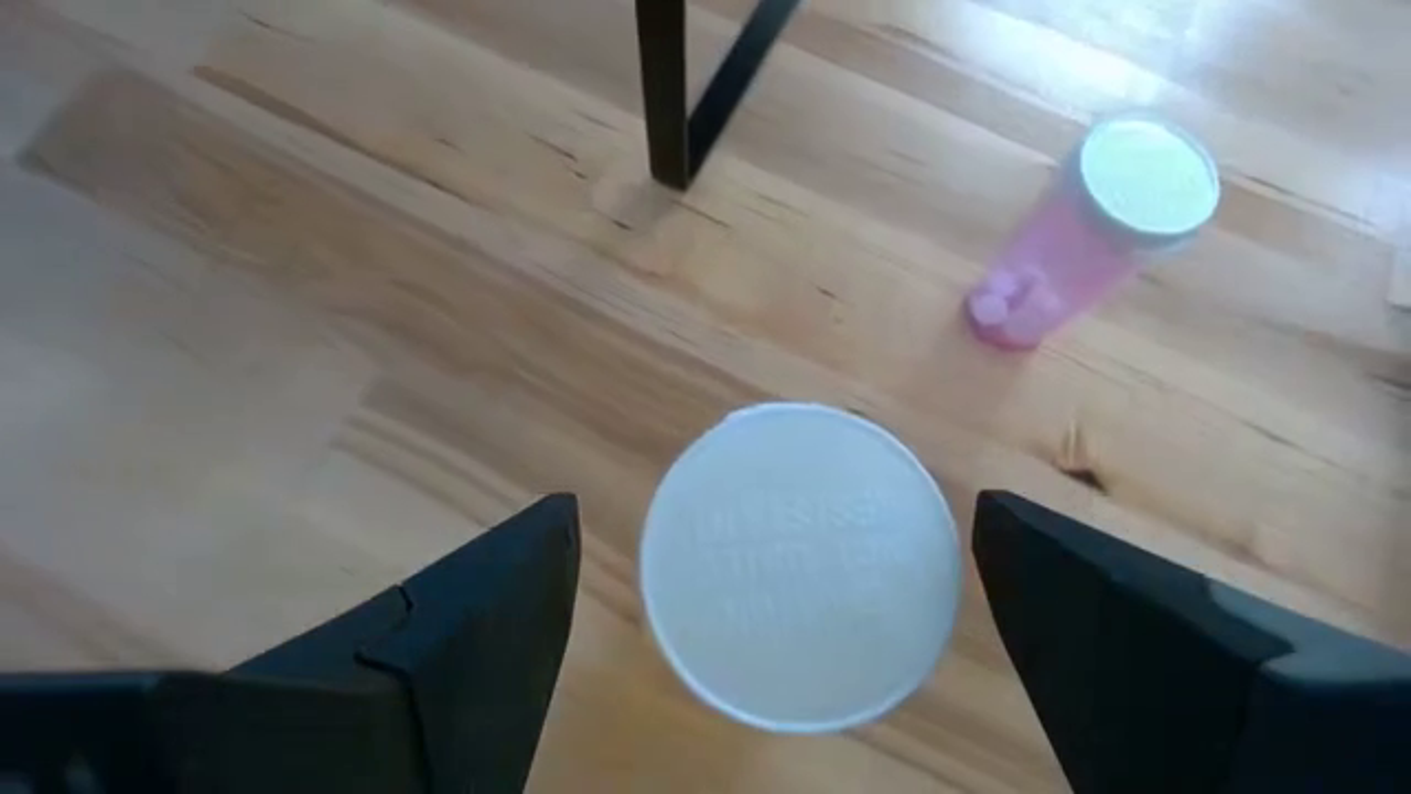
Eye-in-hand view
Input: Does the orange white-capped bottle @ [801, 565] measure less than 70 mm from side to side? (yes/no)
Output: Yes
